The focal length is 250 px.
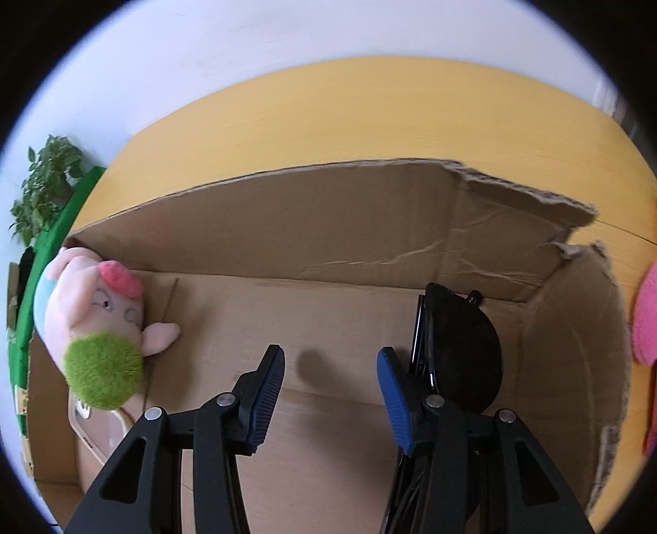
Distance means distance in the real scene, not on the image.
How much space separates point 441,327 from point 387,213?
0.055 metres

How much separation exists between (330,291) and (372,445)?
92 millimetres

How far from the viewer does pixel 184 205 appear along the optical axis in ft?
0.373

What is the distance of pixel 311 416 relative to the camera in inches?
4.88

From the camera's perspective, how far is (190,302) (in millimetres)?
175

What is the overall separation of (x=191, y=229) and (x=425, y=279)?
137mm

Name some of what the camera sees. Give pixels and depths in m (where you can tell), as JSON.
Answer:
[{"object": "open cardboard box", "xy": [329, 213], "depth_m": 0.104}, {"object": "green plant", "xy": [45, 180]}]

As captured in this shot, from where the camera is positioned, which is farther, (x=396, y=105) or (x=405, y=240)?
(x=396, y=105)

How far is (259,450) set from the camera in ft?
0.396

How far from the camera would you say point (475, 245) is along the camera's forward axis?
0.316 ft

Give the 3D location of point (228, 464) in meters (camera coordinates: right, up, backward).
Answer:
(-0.027, -0.048, -0.051)

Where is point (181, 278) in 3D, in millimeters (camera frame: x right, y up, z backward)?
(-126, 5, -188)

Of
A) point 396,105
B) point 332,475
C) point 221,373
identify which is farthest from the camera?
point 396,105

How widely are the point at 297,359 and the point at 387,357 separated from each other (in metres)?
0.056

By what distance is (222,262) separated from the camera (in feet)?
0.517

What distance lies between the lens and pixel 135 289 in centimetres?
14.5

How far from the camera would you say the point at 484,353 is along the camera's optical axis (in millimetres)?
97

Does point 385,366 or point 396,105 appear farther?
point 396,105
